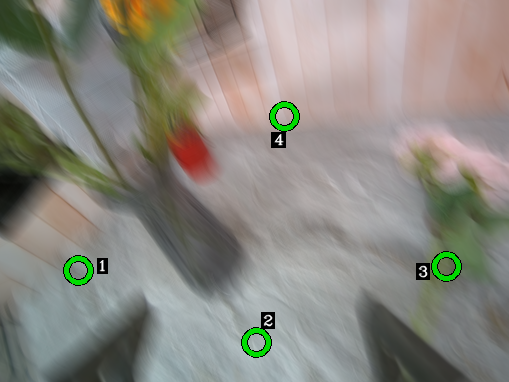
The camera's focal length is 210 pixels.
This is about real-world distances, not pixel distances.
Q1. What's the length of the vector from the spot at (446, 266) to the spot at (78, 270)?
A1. 723 millimeters

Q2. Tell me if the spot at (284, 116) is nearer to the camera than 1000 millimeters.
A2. yes

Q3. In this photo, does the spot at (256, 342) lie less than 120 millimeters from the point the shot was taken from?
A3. no

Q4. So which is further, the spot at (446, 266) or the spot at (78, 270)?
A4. the spot at (78, 270)

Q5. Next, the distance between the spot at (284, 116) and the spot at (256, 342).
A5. 545 millimeters

